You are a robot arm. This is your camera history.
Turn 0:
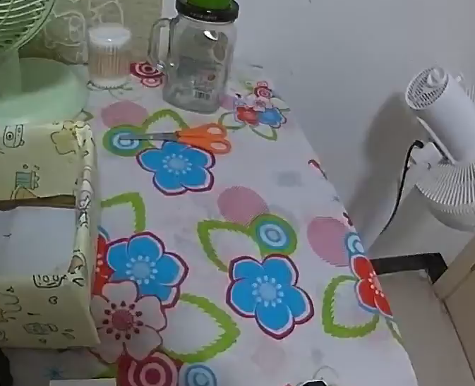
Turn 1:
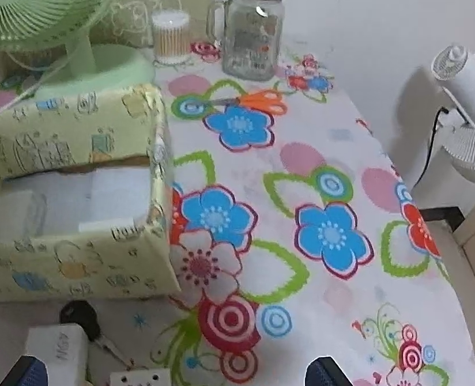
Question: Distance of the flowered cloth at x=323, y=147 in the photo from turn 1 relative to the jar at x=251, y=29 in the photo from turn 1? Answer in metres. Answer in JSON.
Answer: {"value_m": 0.176}

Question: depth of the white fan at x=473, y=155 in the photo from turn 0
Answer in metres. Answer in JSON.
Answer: {"value_m": 0.680}

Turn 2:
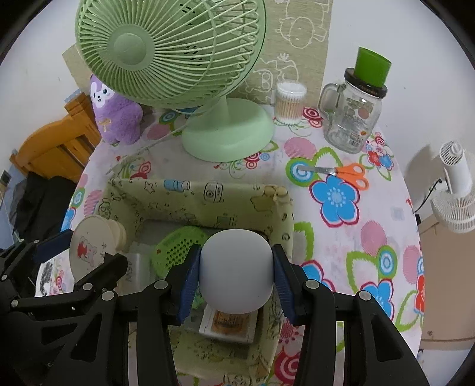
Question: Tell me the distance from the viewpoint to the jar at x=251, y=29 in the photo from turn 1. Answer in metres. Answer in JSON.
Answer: {"value_m": 0.429}

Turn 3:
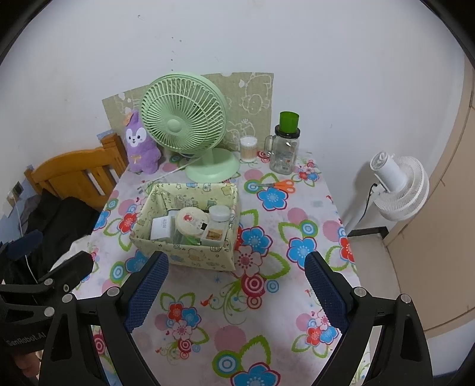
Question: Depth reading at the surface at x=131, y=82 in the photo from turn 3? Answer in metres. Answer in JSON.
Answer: {"value_m": 0.429}

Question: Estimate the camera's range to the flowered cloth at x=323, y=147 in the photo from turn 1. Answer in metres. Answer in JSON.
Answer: {"value_m": 0.415}

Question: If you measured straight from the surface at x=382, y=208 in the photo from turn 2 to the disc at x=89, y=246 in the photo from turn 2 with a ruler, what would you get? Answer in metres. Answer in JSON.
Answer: {"value_m": 0.384}

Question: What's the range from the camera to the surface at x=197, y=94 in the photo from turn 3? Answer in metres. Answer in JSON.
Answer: {"value_m": 0.305}

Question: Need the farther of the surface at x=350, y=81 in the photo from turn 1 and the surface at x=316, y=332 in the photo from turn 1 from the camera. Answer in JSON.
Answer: {"value": "surface at x=350, y=81 in the photo from turn 1"}

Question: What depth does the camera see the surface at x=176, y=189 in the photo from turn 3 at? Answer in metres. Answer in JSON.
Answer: {"value_m": 0.398}

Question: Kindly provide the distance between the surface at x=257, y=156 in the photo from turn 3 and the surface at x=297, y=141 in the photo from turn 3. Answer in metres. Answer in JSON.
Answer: {"value_m": 0.163}

